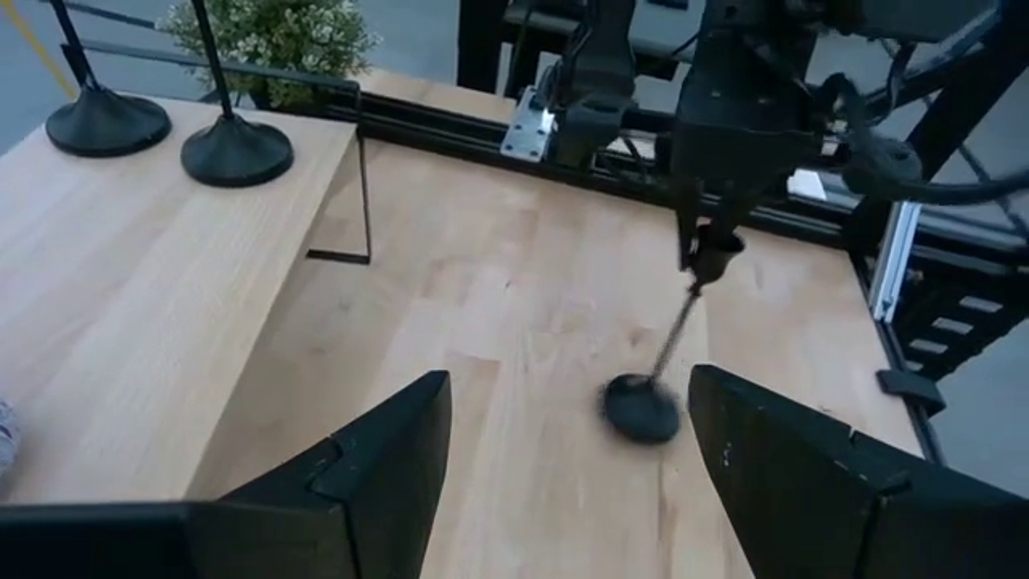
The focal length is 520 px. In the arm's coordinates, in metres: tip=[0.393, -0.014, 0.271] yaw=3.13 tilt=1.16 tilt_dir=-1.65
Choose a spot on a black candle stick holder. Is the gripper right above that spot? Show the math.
Black candle stick holder: pixel (237, 153)
Spot straight below the gripper: below the image
Offset right in the image ≈ -0.177 m
Offset up in the image ≈ 0.234 m
Image right, in the arm's axes = (cos(yaw), sin(yaw)) = (cos(3.13), sin(3.13)) = (-1.000, 0.012)
Image up, in the arm's axes = (-sin(yaw), cos(yaw)) = (-0.012, -1.000)
Move = offset right · image right + offset up · image up = -0.177 · (-1.000, 0.012) + 0.234 · (-0.012, -1.000) = (0.174, -0.236) m
Target = tip + move = (0.393, -0.014) + (0.174, -0.236) = (0.567, -0.250) m
Distance to move = √(0.174² + (-0.236)²) = 0.293 m
Lined up (within 0.02 m)? 0.293 ≥ 0.02, so no
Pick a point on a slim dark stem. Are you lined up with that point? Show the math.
Slim dark stem: pixel (222, 87)
Spot straight below the gripper: below the image
Offset right in the image ≈ -0.184 m
Offset up in the image ≈ 0.249 m
Image right, in the arm's axes = (cos(yaw), sin(yaw)) = (cos(3.13), sin(3.13)) = (-1.000, 0.012)
Image up, in the arm's axes = (-sin(yaw), cos(yaw)) = (-0.012, -1.000)
Move = offset right · image right + offset up · image up = -0.184 · (-1.000, 0.012) + 0.249 · (-0.012, -1.000) = (0.181, -0.251) m
Target = tip + move = (0.393, -0.014) + (0.181, -0.251) = (0.574, -0.265) m
Distance to move = √(0.181² + (-0.251)²) = 0.309 m
Lined up (within 0.02 m)? 0.309 ≥ 0.02, so no
